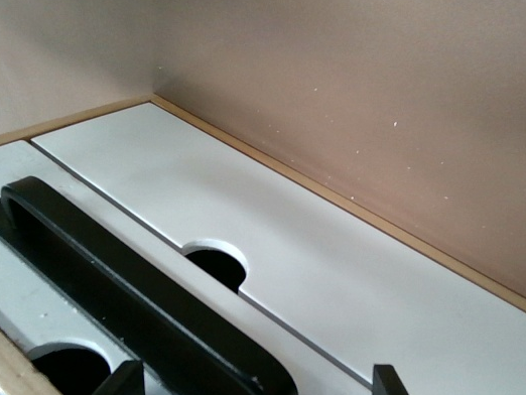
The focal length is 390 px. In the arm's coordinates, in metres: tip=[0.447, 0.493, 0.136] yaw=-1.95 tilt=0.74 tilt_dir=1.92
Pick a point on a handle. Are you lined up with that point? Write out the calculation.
Handle: pixel (144, 299)
Spot straight below the gripper: (262, 372)
Offset right in the image ≈ -0.042 m
Offset up in the image ≈ 0.034 m
Image right, in the arm's axes = (cos(yaw), sin(yaw)) = (cos(-1.95), sin(-1.95)) = (-0.370, -0.929)
Image up, in the arm's axes = (-sin(yaw), cos(yaw)) = (0.929, -0.370)
Move = offset right · image right + offset up · image up = -0.042 · (-0.370, -0.929) + 0.034 · (0.929, -0.370) = (0.047, 0.026) m
Goal = tip + move = (0.447, 0.493) + (0.047, 0.026) = (0.494, 0.519) m
Distance to move = √(0.047² + 0.026²) = 0.054 m
Lined up (within 0.02 m)? 0.054 ≥ 0.02, so no
